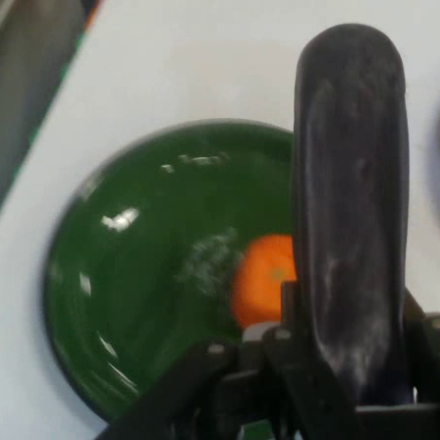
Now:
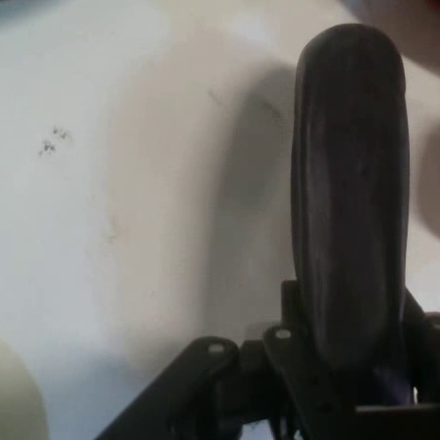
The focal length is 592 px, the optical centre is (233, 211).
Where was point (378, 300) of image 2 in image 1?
moved
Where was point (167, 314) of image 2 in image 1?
out of view
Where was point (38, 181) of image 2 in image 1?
out of view
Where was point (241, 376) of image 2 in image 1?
moved
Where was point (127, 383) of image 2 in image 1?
out of view
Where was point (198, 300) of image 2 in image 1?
out of view
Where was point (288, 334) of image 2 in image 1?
on the gripper
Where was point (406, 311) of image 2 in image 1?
on the gripper
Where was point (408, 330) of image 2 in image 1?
on the gripper
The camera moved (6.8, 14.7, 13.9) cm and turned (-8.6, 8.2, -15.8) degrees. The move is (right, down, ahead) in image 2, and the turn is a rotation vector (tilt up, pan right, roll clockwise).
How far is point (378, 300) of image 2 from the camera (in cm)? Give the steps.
Same point in image 1: it moved, so can't triangulate
Estimated depth ≈ 14.8 cm
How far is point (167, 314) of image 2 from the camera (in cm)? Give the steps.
Same point in image 1: out of view, so can't triangulate
Estimated depth ≈ 22.2 cm
